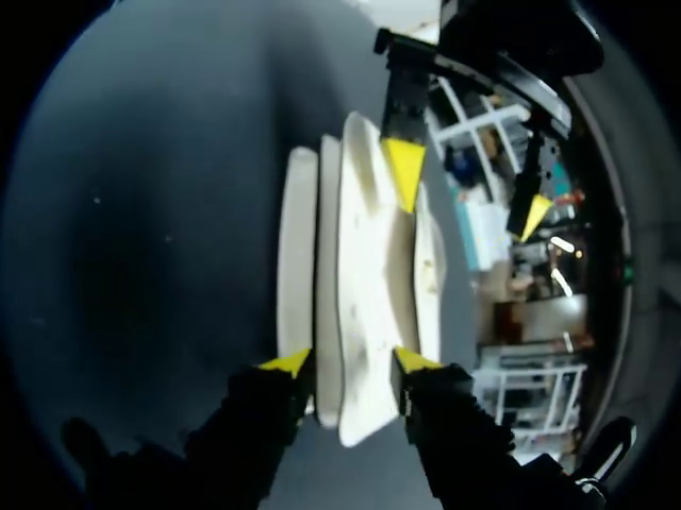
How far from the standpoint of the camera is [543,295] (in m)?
2.60

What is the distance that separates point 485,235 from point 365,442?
169.9 centimetres

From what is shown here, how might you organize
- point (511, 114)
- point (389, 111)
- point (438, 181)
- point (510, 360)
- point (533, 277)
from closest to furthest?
point (389, 111) < point (438, 181) < point (511, 114) < point (510, 360) < point (533, 277)

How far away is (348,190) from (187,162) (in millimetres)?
105

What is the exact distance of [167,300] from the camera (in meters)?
0.09

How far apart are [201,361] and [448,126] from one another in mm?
3951

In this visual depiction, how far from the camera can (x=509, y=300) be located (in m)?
3.08

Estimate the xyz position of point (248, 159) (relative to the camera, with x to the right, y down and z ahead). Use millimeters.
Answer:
(-73, -74, 136)

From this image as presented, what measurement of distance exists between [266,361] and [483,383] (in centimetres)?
392.5

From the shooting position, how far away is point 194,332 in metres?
0.10

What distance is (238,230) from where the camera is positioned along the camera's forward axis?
12.8cm

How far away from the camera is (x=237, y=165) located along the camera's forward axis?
5.12 inches

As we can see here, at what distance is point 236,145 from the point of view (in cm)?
12.9

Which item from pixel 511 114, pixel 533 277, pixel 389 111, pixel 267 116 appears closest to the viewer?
pixel 389 111

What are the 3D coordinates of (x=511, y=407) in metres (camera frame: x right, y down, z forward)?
(2.526, 2.255, 2.380)

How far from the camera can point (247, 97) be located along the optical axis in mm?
134

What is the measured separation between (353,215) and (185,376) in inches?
5.28

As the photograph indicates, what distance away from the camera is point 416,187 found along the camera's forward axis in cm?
11.1

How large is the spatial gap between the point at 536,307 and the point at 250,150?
3.93m

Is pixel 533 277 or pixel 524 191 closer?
pixel 524 191

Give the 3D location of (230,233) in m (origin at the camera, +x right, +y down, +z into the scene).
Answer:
(-0.074, -0.020, 0.124)

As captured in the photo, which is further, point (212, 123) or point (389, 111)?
point (212, 123)

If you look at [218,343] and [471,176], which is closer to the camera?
[218,343]
